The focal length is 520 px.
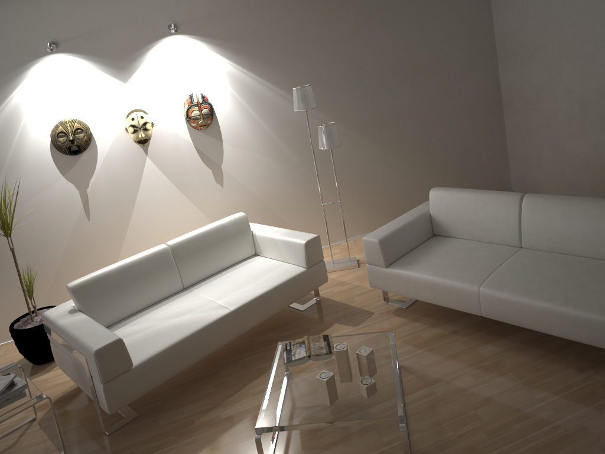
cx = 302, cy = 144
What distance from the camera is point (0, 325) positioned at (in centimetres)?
435

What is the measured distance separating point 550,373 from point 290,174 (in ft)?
9.25

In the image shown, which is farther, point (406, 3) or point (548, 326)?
point (406, 3)

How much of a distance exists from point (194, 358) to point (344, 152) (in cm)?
260

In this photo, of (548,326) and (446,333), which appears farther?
(446,333)

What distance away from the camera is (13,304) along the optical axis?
4.36m

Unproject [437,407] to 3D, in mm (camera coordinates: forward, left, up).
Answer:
(2714, -708, -1381)

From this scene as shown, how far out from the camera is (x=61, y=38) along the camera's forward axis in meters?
4.27

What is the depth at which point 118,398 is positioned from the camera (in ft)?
9.37

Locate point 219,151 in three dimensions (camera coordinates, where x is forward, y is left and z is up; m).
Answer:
(4.79, 0.77, -0.07)

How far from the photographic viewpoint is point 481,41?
219 inches

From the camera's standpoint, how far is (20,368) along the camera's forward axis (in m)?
3.20

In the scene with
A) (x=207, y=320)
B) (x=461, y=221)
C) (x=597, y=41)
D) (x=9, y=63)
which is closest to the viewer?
(x=207, y=320)

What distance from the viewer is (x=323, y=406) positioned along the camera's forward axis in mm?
2506

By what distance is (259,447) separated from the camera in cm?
242

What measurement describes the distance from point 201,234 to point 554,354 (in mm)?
2506

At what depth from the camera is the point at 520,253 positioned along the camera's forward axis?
11.2 feet

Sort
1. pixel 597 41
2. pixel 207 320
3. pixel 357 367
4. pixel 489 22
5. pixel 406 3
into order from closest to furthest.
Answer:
pixel 357 367 < pixel 207 320 < pixel 597 41 < pixel 406 3 < pixel 489 22

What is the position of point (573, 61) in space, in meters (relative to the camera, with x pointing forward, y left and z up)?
(4.71, -2.47, 0.76)

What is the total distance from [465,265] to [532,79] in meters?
2.68

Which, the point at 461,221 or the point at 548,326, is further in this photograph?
the point at 461,221

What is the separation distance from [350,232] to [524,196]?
2141 millimetres

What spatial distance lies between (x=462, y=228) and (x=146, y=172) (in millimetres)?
2709
